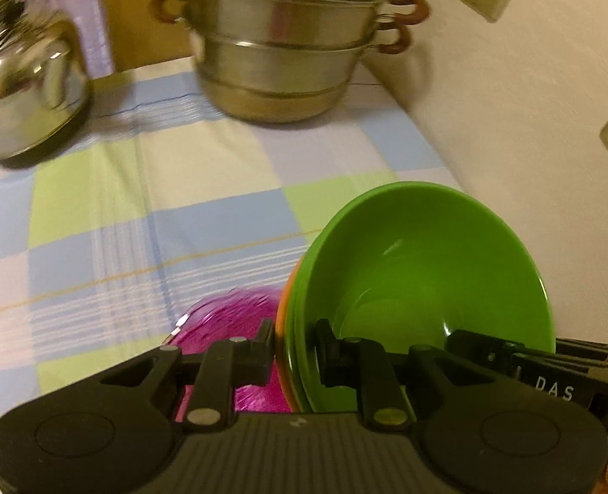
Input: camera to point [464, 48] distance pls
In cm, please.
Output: roughly 37.6 centimetres
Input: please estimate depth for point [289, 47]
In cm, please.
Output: roughly 31.9 centimetres
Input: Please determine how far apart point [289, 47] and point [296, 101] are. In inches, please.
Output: roughly 3.3 inches
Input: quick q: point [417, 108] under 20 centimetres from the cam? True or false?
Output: false
